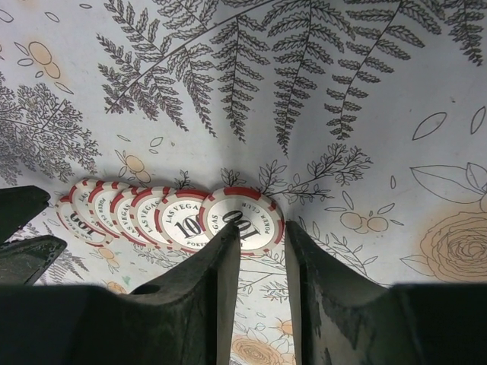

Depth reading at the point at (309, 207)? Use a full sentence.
From the viewpoint of this photo, the point at (309, 207) is 139mm away.

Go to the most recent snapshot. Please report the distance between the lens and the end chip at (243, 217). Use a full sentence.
The distance from the camera to the end chip at (243, 217) is 147mm.

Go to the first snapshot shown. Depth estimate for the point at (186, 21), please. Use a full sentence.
Along the camera's viewing axis, the point at (186, 21) is 112mm out.

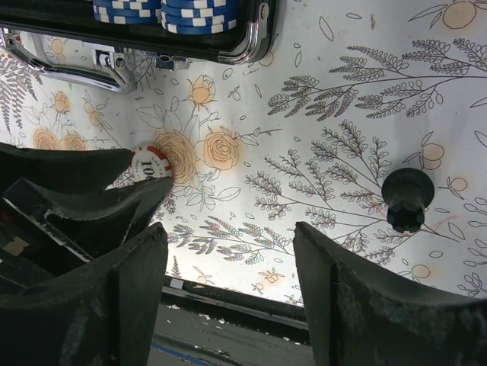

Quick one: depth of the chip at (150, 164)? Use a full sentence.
The distance between the lens and the chip at (150, 164) is 245mm.

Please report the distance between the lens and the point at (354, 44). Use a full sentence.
Looking through the camera, the point at (354, 44) is about 163mm away.

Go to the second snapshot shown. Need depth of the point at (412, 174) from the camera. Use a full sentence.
Measured from the camera, the point at (412, 174) is 166mm away.

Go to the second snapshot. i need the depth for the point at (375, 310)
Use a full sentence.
The point at (375, 310) has a depth from the camera of 65mm.

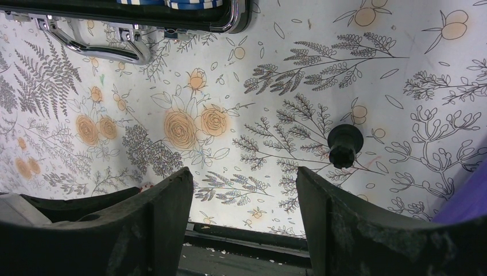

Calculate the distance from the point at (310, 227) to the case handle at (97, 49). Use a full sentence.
Measured point to point, the point at (310, 227) and the case handle at (97, 49) are 255mm apart.

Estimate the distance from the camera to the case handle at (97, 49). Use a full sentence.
The case handle at (97, 49) sits 245mm from the camera.

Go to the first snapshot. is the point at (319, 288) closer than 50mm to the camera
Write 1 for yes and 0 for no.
0

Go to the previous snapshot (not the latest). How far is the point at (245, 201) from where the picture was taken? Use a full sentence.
From where the picture was taken, the point at (245, 201) is about 224mm away.

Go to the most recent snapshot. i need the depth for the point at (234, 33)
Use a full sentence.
The z-distance from the camera to the point at (234, 33) is 174mm.

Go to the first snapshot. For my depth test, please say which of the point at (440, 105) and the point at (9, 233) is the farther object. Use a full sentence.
Comparing how far the point at (440, 105) and the point at (9, 233) are from the camera, the farther is the point at (9, 233).

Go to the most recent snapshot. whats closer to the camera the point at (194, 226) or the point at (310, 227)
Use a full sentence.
Weighing the point at (194, 226) against the point at (310, 227) for camera distance, the nearer is the point at (310, 227).

